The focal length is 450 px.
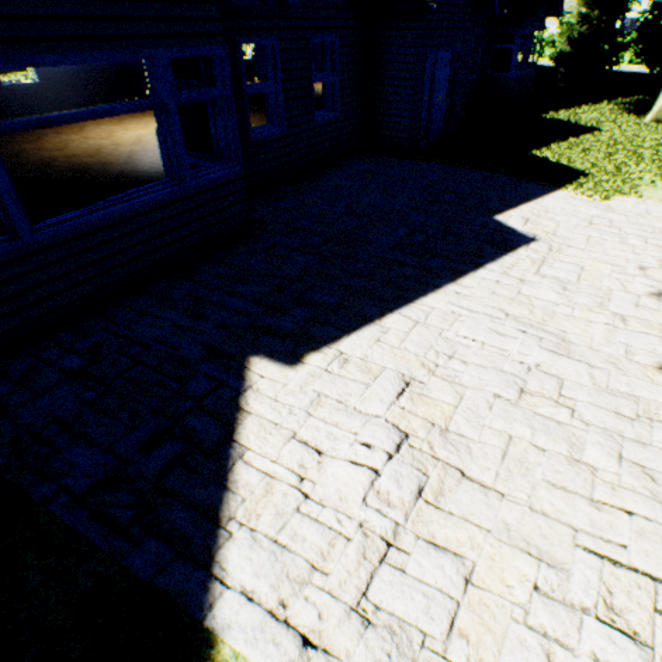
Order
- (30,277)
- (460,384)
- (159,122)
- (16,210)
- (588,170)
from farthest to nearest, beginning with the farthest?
(159,122) → (588,170) → (30,277) → (16,210) → (460,384)

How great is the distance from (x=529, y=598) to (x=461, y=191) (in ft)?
25.8

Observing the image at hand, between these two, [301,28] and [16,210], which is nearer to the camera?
[16,210]

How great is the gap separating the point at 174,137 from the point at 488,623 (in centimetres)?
602

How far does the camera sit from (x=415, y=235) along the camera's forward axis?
724 centimetres

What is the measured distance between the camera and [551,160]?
1068cm

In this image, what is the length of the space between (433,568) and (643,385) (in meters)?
2.92

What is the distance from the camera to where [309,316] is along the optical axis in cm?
538

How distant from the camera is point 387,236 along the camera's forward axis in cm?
722

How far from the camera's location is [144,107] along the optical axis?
17.8 ft

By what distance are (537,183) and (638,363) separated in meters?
6.24

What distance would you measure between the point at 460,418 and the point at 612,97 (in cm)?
2310

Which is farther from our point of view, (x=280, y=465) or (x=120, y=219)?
(x=120, y=219)

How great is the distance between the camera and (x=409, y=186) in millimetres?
9297

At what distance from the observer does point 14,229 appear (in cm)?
477

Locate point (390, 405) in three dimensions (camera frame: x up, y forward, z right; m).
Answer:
(-0.69, 4.13, 0.56)

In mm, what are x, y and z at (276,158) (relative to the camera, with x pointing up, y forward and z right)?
(3487, 9159, -1056)

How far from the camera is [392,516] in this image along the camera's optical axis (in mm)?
3234

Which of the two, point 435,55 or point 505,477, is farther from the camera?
point 435,55

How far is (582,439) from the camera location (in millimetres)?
3695

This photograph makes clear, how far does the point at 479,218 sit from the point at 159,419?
6.21m

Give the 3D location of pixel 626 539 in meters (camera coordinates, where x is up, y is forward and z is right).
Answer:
(-1.46, 2.97, 2.07)

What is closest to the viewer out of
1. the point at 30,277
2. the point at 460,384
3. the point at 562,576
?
the point at 562,576
